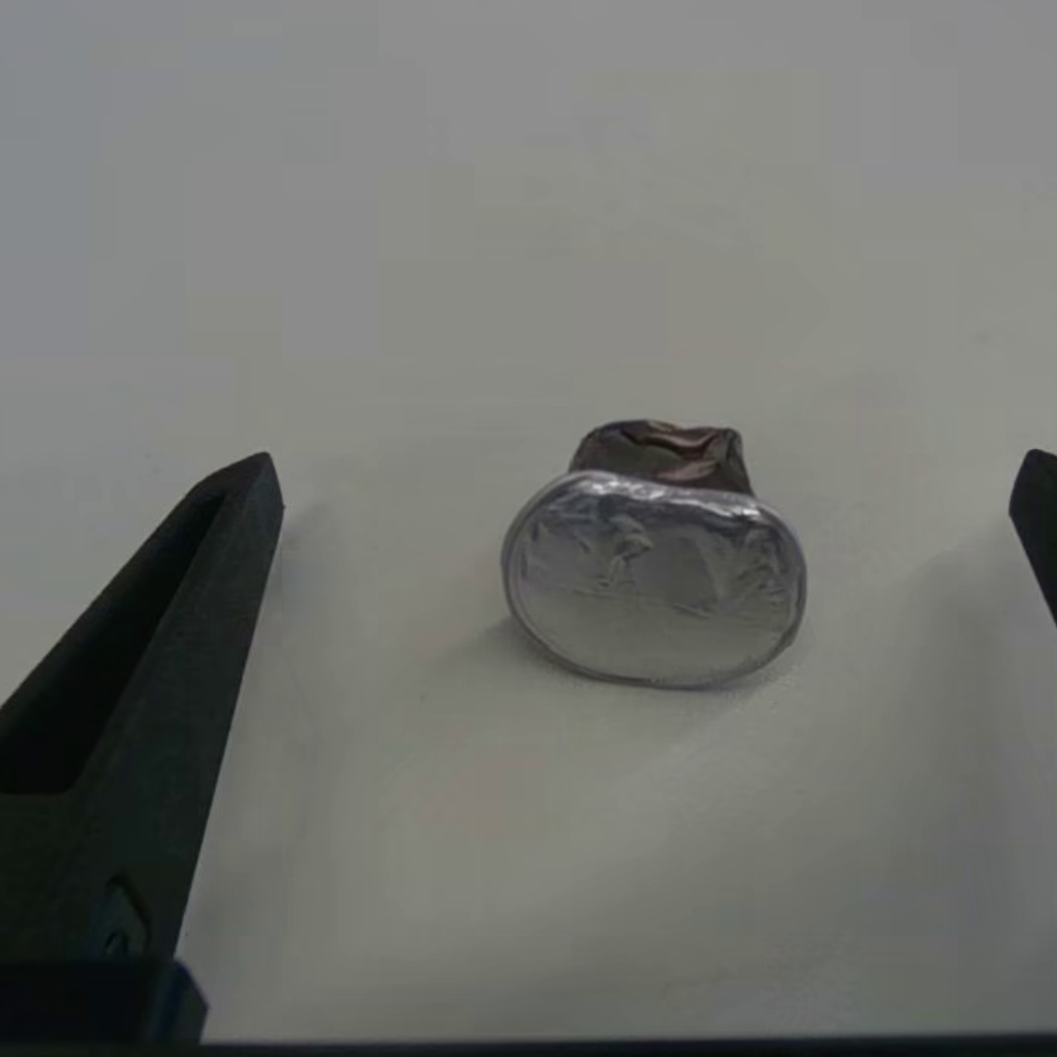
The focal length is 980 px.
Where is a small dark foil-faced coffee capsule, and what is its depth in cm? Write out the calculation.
Location: (655, 564)
Edges: (502, 553), (802, 553)
Span in pixels = 802 − 502 = 300 px
Physical span ≈ 3.5 cm
Distance = focal length × physical span / span in pixels = 980 × 3.5 / 300 = 11.4 cm
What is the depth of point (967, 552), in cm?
14.0
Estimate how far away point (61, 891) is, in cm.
6.5
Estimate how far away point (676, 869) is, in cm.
12.1
